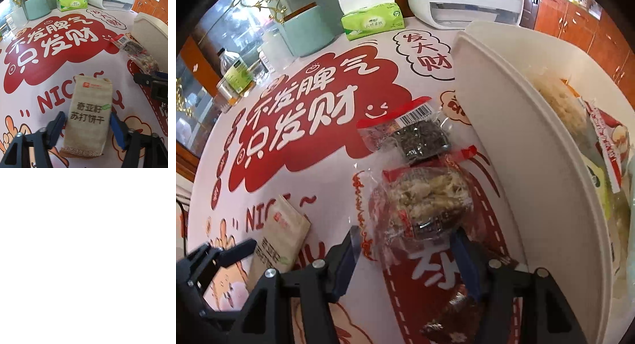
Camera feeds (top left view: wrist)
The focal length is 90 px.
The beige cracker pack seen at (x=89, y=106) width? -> 5.6 cm
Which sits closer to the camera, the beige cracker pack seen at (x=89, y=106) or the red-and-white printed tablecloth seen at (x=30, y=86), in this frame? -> The beige cracker pack, it seems.
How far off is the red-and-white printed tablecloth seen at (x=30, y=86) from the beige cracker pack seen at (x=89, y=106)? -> 11.4 cm or so.
